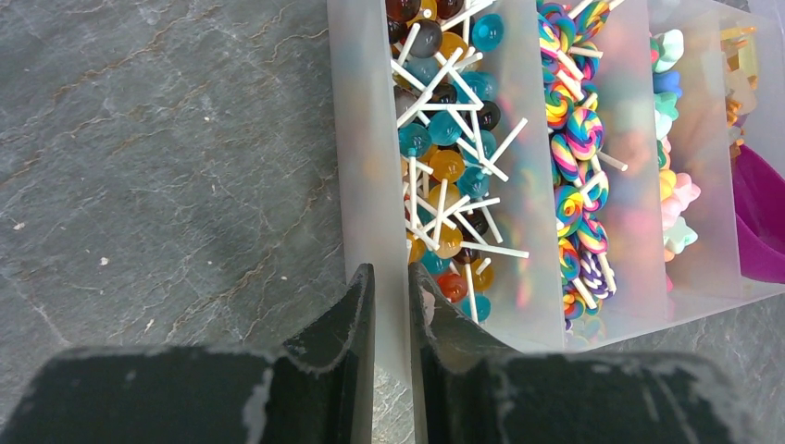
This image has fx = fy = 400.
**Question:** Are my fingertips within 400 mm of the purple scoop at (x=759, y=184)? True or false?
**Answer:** True

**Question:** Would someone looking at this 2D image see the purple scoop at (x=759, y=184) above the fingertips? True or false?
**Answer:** True

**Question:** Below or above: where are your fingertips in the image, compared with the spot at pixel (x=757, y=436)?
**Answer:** Above

